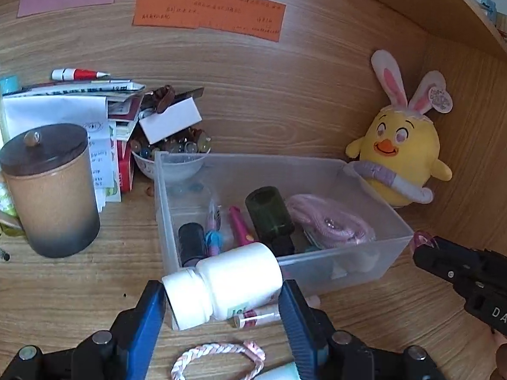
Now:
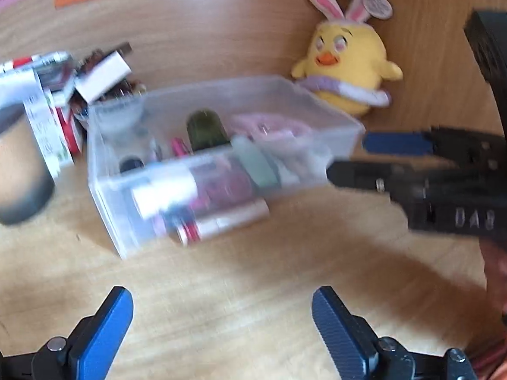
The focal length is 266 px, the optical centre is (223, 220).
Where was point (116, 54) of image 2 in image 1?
[190, 99]
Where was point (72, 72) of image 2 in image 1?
[139, 104]
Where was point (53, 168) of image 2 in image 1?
[100, 203]
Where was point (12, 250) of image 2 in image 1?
[45, 286]
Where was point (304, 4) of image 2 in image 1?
[373, 83]
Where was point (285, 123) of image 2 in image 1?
[345, 217]
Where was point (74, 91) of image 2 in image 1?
[137, 125]
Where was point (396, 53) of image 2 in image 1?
[447, 150]
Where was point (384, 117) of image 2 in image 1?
[421, 209]
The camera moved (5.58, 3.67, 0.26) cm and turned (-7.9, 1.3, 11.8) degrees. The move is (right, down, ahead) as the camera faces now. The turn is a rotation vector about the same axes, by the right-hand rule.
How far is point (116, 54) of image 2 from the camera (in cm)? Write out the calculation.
Match in image 1: (190, 99)
Lens distortion: too large to triangulate
Depth ≈ 26.8 cm
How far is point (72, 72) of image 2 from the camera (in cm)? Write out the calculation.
Match in image 1: (139, 104)
Lens distortion: too large to triangulate
Depth ≈ 26.4 cm
